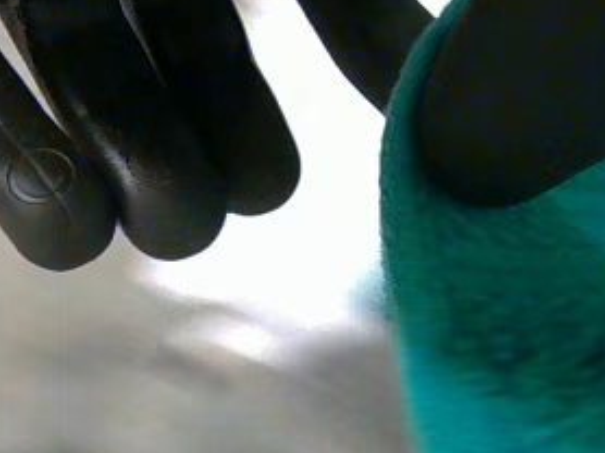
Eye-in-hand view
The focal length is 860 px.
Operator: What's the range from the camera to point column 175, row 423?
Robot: 0.245 meters
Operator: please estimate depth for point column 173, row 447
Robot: 0.234 meters
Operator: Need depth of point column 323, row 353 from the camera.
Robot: 0.276 meters
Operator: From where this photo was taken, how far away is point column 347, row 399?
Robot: 0.258 meters
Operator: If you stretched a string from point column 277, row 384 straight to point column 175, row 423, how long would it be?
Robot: 0.036 meters
